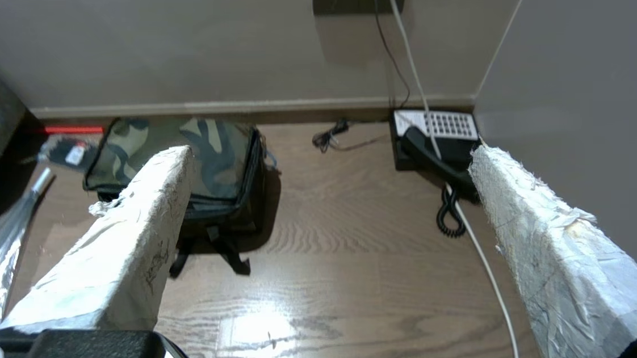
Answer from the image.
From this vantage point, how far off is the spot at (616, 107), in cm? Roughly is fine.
Approx. 50 cm
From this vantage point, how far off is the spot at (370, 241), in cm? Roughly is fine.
Approx. 81 cm
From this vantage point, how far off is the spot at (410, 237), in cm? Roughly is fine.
Approx. 82 cm
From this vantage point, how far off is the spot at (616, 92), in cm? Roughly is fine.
Approx. 50 cm
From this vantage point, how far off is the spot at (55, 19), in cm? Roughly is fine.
Approx. 72 cm
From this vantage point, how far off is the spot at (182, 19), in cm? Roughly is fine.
Approx. 73 cm
